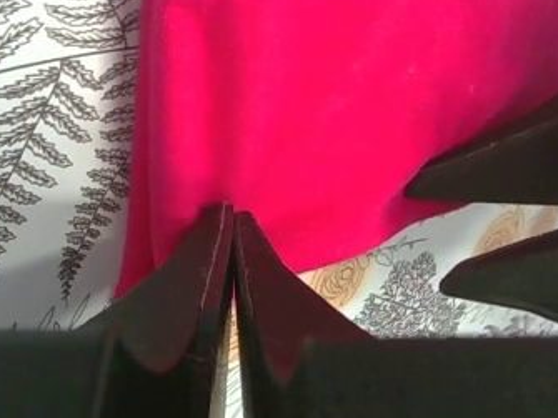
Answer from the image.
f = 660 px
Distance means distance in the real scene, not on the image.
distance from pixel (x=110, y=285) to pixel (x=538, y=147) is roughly 0.129 metres
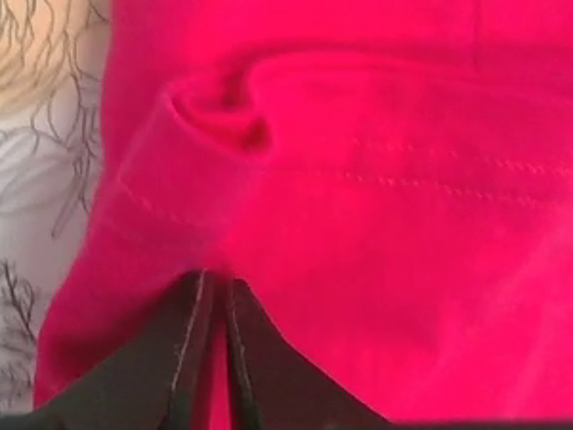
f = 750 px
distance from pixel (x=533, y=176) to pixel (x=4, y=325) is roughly 0.118 metres
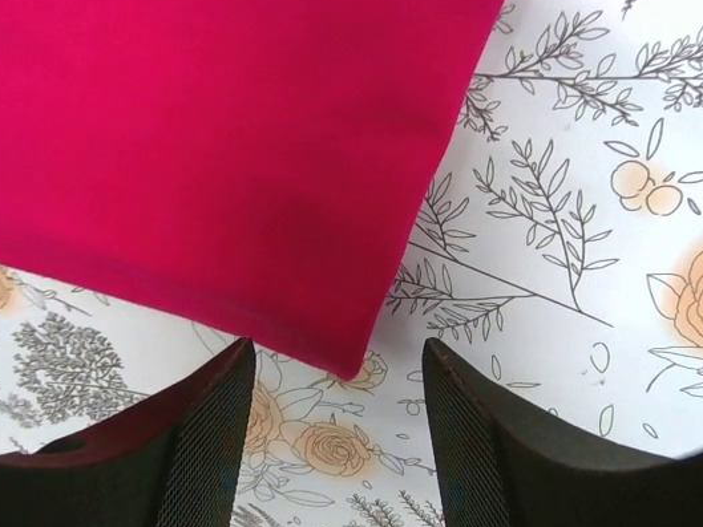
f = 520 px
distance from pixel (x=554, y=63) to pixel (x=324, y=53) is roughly 0.055 metres
